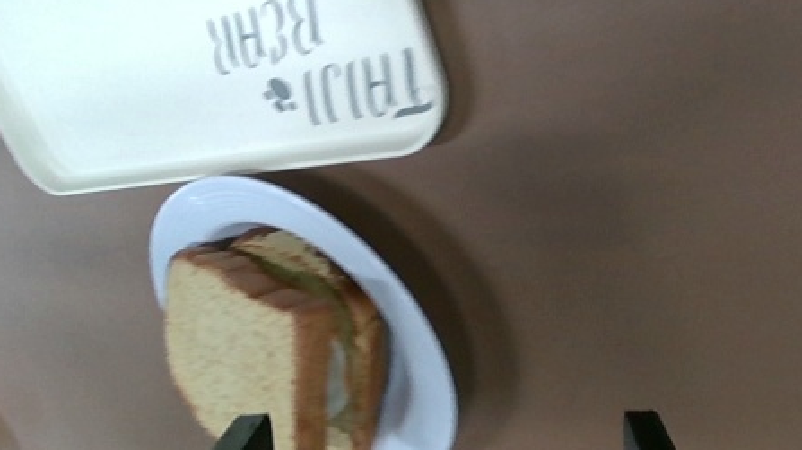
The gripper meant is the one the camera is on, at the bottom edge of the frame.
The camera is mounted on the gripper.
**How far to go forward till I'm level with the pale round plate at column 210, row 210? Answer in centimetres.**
Along the gripper's pointing direction, the pale round plate at column 210, row 210 lies ahead of the fingertips by 22.9 centimetres.

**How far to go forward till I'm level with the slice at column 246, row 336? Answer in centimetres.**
Along the gripper's pointing direction, the slice at column 246, row 336 lies ahead of the fingertips by 19.0 centimetres.

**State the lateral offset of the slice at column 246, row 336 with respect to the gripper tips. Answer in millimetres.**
Centering the tool tip on the slice at column 246, row 336 calls for a sideways translation of 116 millimetres left.

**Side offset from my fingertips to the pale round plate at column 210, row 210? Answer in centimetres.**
For the fingers to line up with the pale round plate at column 210, row 210, the hand should shift 14.7 centimetres left.

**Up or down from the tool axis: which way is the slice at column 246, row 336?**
In the gripper's frame, the vertical direction toward the slice at column 246, row 336 is down.

